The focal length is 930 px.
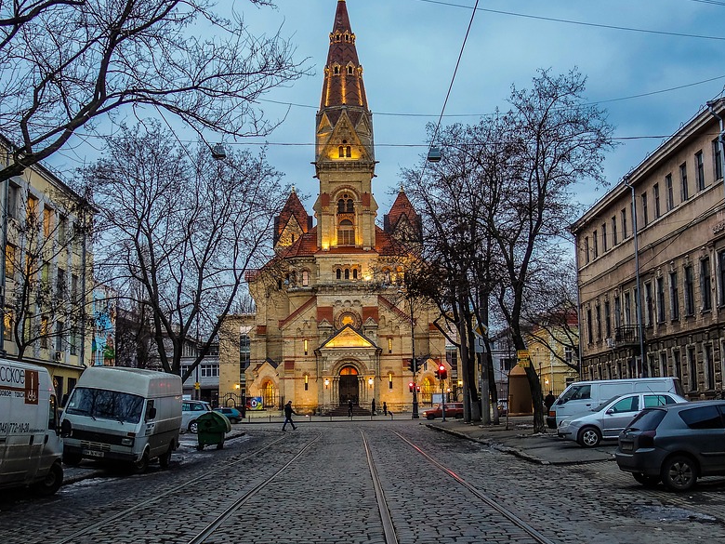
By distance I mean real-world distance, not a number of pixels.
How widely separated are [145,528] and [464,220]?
26.6m

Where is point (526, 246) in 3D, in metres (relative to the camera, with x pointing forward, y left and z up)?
(34.66, -6.11, 0.94)

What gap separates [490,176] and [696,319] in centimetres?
999

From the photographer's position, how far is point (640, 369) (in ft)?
142

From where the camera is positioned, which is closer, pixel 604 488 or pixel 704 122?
pixel 604 488

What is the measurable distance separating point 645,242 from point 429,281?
9.96m

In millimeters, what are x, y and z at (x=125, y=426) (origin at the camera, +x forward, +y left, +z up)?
(22193, 5603, -3641)

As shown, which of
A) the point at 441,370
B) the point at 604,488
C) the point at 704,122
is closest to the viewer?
the point at 604,488

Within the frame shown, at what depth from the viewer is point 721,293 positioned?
33535mm

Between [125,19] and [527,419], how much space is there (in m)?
41.6

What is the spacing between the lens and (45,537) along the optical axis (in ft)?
37.8

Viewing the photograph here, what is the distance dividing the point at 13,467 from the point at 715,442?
11.9 metres

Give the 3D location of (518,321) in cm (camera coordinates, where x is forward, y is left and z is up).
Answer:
(3410, -570, -180)

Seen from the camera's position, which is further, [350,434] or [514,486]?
[350,434]

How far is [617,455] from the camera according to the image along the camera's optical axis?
677 inches

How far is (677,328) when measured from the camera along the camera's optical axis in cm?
3849

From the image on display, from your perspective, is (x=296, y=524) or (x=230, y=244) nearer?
(x=296, y=524)

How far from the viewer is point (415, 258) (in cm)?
4726

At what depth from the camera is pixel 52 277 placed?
44305 millimetres

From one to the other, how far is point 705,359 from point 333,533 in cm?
2743

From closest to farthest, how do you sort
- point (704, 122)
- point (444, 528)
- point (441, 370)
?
1. point (444, 528)
2. point (704, 122)
3. point (441, 370)

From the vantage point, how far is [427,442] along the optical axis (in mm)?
35667

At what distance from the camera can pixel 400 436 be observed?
41128 mm
